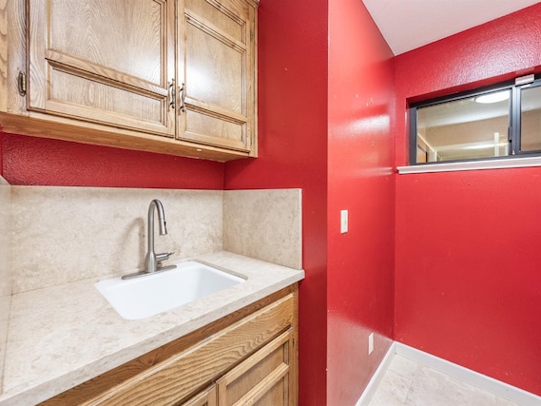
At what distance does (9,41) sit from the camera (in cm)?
62

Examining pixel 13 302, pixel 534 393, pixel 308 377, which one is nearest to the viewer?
pixel 13 302

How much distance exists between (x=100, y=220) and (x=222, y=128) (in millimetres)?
697

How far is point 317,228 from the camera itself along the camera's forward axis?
111cm

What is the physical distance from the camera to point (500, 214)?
1.52 meters

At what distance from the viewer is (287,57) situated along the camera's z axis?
3.94 ft

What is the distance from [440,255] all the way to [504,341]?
1.86 feet

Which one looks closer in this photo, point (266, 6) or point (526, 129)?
point (266, 6)

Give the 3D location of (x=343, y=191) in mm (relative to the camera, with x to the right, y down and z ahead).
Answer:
(360, -57, 1201)

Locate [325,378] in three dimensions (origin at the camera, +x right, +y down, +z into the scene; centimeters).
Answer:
(24, 78, 108)

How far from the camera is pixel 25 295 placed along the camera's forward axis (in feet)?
2.74

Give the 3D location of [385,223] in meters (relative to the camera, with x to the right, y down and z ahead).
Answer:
(0.81, 0.15, 1.73)

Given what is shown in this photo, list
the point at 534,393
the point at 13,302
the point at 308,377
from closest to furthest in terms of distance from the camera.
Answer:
the point at 13,302 < the point at 308,377 < the point at 534,393

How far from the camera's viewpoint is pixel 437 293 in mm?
1725

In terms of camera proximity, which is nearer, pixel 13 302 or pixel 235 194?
pixel 13 302

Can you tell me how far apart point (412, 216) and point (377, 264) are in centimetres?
51

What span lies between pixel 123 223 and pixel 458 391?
219 centimetres

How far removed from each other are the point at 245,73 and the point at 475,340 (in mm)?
2165

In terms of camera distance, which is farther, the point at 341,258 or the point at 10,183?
the point at 341,258

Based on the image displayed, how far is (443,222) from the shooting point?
1.70 meters

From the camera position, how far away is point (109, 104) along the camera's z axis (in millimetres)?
820

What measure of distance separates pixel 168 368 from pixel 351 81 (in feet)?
4.68

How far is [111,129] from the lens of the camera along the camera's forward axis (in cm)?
83
